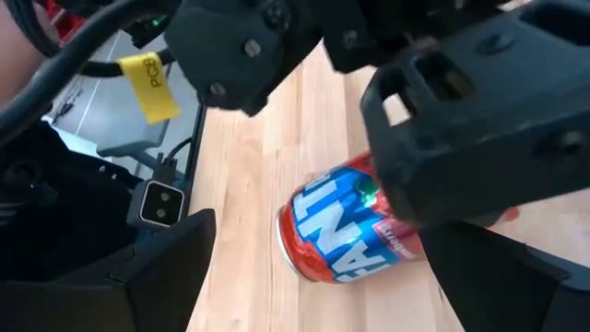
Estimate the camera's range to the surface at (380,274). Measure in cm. 19.2 cm
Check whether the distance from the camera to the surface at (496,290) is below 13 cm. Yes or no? Yes
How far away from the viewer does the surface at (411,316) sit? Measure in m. 0.173 m
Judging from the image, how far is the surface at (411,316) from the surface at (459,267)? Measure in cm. 10.9 cm
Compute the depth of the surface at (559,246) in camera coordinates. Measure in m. 0.150 m
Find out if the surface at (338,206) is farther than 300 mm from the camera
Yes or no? No
